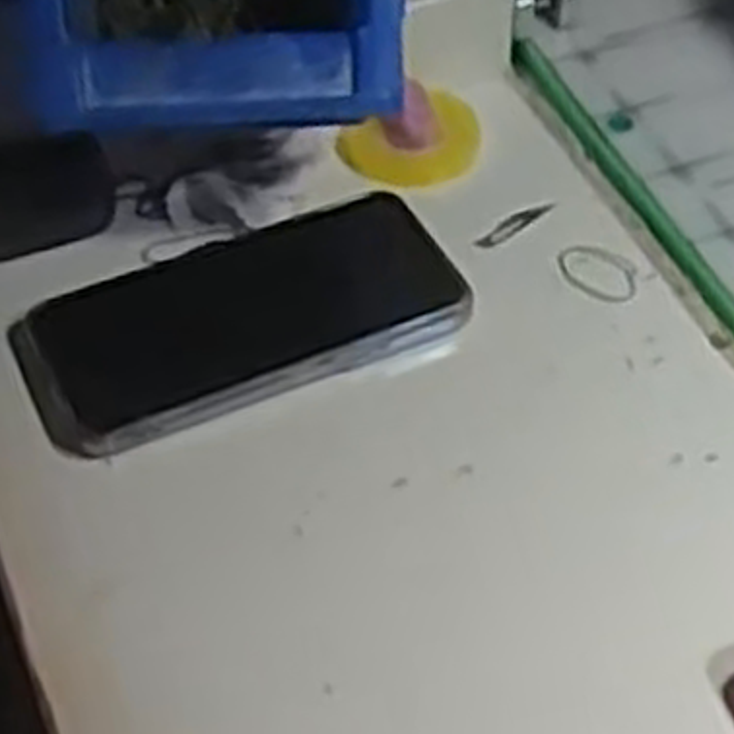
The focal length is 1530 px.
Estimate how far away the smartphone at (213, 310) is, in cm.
53.2
